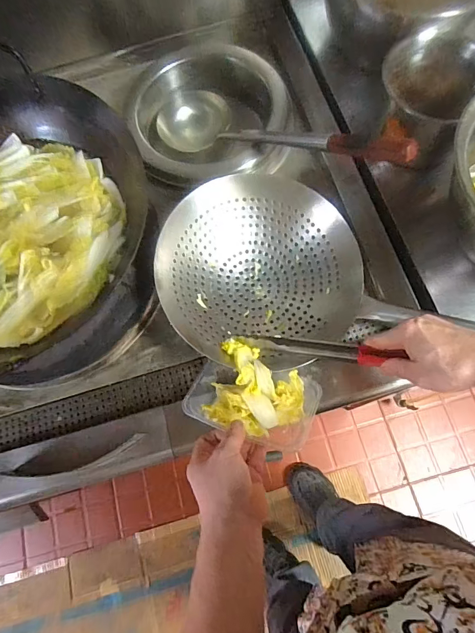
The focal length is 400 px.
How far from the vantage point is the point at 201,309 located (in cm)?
58.7

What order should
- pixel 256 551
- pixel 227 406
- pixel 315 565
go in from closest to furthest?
1. pixel 256 551
2. pixel 227 406
3. pixel 315 565

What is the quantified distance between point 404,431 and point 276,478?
0.430 meters

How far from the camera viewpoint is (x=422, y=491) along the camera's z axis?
120.2 centimetres

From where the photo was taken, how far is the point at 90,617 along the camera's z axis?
115.8 centimetres

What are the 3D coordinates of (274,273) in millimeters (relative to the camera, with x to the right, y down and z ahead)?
(59, -69, 638)

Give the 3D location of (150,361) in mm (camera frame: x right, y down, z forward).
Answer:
(-136, 71, 622)

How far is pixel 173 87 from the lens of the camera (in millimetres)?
723

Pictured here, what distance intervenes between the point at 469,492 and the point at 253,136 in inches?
47.07

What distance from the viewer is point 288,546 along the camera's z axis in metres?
1.165

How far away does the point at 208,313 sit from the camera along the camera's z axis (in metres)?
0.590

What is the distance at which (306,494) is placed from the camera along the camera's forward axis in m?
1.165

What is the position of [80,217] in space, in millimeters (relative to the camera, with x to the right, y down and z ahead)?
(-235, -149, 595)

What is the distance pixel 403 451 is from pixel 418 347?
972mm

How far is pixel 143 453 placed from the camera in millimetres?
539

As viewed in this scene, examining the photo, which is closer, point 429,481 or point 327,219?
point 327,219

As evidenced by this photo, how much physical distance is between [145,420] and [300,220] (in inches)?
14.95

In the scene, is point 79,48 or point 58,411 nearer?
point 58,411

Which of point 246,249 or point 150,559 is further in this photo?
point 150,559

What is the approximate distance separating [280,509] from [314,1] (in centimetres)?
125.6

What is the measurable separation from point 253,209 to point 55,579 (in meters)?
1.255

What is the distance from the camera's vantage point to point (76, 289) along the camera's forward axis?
1.821 feet

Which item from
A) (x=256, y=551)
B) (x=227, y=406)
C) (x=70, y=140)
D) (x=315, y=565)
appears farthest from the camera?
(x=315, y=565)
